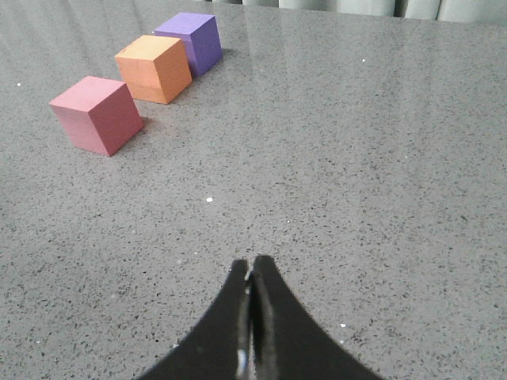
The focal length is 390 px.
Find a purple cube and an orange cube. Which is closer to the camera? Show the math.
Purple cube: at (196, 28), depth ≈ 50.4 cm
Orange cube: at (154, 62), depth ≈ 45.6 cm
Compare the depths: 45.6 < 50.4
Closer: orange cube
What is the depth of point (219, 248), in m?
0.320
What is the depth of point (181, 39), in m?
0.508
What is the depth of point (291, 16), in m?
0.638
